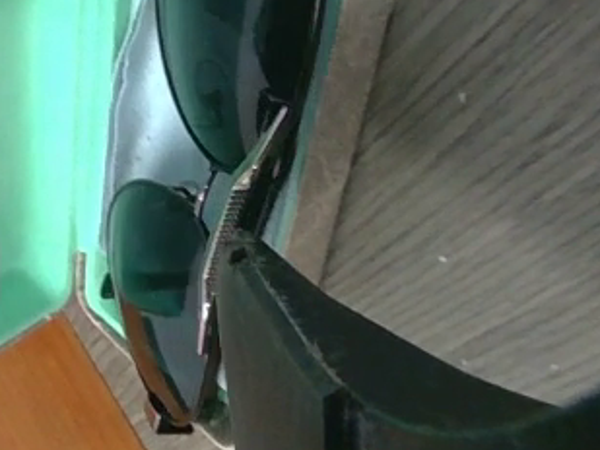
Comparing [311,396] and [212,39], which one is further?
[212,39]

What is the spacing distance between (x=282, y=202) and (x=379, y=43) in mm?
34

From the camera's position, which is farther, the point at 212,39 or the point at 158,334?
the point at 158,334

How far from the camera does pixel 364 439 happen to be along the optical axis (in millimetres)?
67

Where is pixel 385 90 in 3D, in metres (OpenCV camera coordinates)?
(0.015, -0.025, 0.162)

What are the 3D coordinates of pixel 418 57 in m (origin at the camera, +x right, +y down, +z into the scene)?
(0.020, -0.030, 0.155)

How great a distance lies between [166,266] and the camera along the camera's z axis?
0.188m

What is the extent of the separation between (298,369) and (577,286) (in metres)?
0.079

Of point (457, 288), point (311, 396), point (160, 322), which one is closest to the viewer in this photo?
point (311, 396)

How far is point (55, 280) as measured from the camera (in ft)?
0.732

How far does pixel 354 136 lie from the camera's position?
6.61 inches

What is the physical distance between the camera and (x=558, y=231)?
0.151 meters

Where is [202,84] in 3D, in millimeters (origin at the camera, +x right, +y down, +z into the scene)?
(-19, -27, 160)

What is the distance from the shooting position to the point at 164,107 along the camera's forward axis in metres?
0.173

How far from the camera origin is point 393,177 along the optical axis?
6.63 inches

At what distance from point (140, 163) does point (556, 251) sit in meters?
0.084

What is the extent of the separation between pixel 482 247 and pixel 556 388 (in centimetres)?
2.8

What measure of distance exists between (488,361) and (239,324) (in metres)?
0.065

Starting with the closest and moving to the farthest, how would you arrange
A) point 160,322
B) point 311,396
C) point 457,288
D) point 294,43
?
point 311,396 → point 294,43 → point 457,288 → point 160,322

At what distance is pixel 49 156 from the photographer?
193mm

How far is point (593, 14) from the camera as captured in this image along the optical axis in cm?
13.3

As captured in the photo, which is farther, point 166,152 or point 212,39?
point 166,152

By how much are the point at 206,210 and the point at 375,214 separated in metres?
0.034
